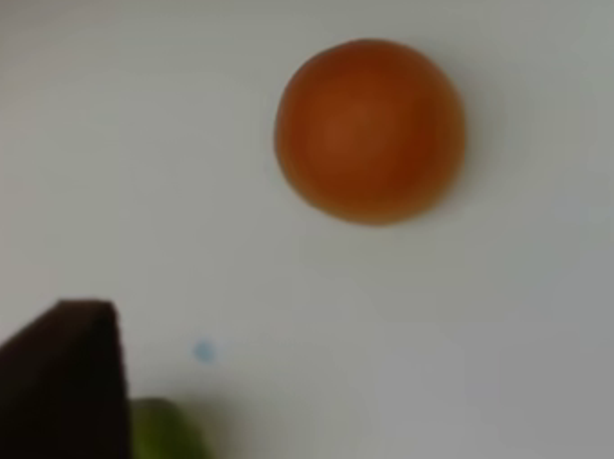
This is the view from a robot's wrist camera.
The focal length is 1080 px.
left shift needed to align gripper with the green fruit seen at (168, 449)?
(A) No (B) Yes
B
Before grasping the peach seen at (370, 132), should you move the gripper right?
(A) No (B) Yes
A
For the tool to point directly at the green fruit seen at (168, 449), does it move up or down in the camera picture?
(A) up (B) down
B
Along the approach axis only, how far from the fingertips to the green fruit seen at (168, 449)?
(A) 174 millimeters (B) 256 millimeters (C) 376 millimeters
A
